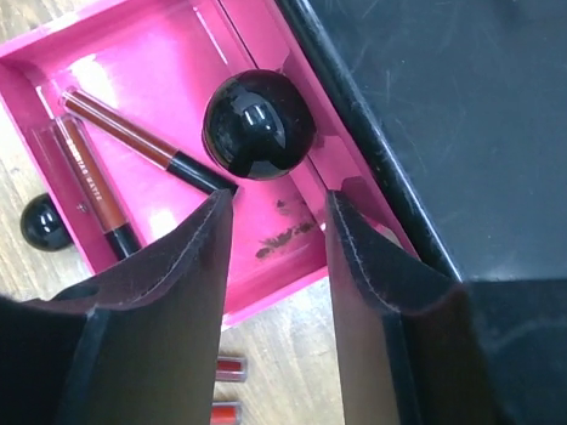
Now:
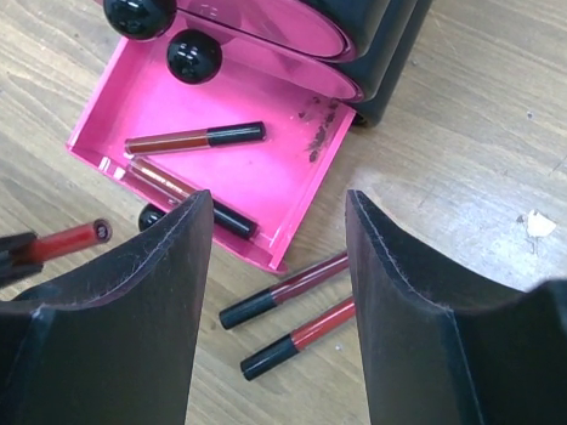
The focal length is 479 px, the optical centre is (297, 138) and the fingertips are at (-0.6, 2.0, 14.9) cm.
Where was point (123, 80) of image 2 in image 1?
[116, 17]
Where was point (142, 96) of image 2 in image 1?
[125, 49]
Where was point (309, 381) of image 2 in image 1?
out of view
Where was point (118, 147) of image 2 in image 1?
[55, 88]
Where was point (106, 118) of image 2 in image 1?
[66, 43]
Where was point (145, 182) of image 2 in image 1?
[61, 156]
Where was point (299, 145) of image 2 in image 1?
[257, 232]
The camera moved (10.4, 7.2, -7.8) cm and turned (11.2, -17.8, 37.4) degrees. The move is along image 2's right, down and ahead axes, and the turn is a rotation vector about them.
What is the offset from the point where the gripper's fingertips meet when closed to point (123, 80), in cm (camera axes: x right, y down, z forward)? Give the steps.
In image 1: (116, 17)
Lens distortion: small
Without the rotation = (116, 17) rotated by (-11.2, 17.8, -37.4) degrees = (261, 191)
Disparity in x = 261 − 123 = 138 px
Pixels from centre = 261 − 297 = -36 px
Depth = (focal length × move right − pixels from centre × move ahead) ÷ disparity = (479 × 10.4 − (-36) × (-7.8)) ÷ 138 = (4981.6 − 280.8) ÷ 138 = 4700.8 ÷ 138 = 34.1 cm
Right of the camera = (x − centre x) × depth ÷ focal length = (123 − 297) × 34.1 ÷ 479 = -12.4 cm
Down from the camera = (y − centre y) × depth ÷ focal length = (80 − 138) × 34.1 ÷ 479 = -4.1 cm
Offset = (right, down, depth) − fingertips = (-12.4, -4.1, 34.1) − (-0.6, 2.0, 14.9) = (-11.8, -6.1, 19.2) cm
Between the fingers? no
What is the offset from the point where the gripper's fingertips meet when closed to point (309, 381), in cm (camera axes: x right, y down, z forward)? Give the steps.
In image 1: out of view, so can't triangulate
Estimated depth ≈ 29.9 cm
Right of the camera = (x − centre x) × depth ÷ focal length = (309 − 297) × 29.9 ÷ 479 = 0.7 cm
Down from the camera = (y − centre y) × depth ÷ focal length = (381 − 138) × 29.9 ÷ 479 = 15.2 cm
Offset = (right, down, depth) − fingertips = (0.7, 15.2, 29.9) − (-0.6, 2.0, 14.9) = (1.3, 13.2, 15.0) cm
Between the fingers? no
